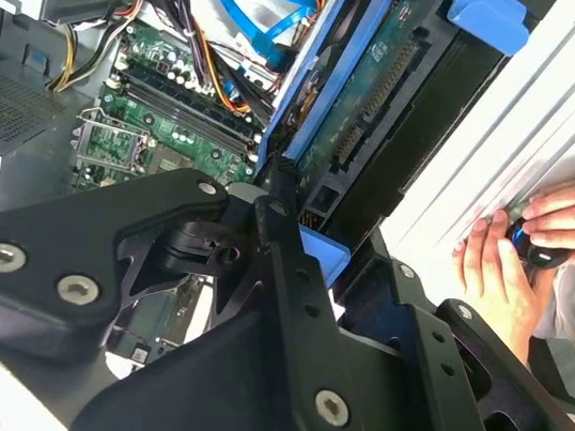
Prompt: Compute the depth of point (146, 74) in camera coordinates. (in millimeters)
Response: 402 millimeters.

Prompt: Compute the depth of point (206, 380) in camera coordinates. (in millimeters)
Response: 65 millimeters.

Prompt: Compute the depth of point (348, 399) in camera coordinates. (in millimeters)
Response: 65 millimeters.

Prompt: Compute the depth of point (131, 287) in camera coordinates. (in millimeters)
Response: 97 millimeters.

Prompt: Compute the depth of point (120, 14) in camera coordinates. (in millimeters)
Response: 362 millimeters.

Prompt: Compute the depth of point (250, 143) in camera coordinates. (in millimeters)
Response: 424 millimeters.

Prompt: camera to point (227, 147) distance pls
(in millimeters)
Response: 435 millimeters.

